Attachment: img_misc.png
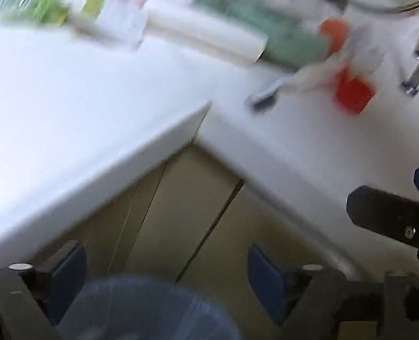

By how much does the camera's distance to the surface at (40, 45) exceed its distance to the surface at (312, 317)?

19.8 centimeters.

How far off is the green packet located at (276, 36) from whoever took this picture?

33.7 centimeters.

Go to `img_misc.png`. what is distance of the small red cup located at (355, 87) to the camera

36.9 centimeters.

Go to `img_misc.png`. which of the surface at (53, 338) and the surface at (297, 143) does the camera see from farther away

The surface at (297, 143).

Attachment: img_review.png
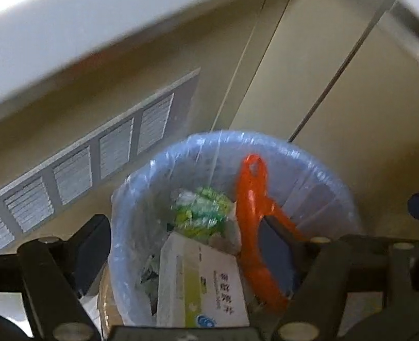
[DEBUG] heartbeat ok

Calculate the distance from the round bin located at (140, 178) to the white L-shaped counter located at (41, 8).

24.3 centimeters.

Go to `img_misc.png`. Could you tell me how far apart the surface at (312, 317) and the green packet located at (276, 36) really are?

30.1 centimeters.

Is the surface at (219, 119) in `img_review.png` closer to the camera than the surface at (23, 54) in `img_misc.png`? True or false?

False.

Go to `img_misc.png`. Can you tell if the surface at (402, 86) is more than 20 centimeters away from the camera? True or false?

True.

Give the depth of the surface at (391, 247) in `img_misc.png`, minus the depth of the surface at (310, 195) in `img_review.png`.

-14.0 centimeters.

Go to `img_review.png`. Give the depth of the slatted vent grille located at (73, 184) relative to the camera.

26.5 centimeters.

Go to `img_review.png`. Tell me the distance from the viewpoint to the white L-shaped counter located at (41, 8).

9.9 centimeters.

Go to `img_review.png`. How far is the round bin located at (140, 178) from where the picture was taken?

33.5 centimeters.

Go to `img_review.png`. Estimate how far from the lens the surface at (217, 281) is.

33.1 centimeters.

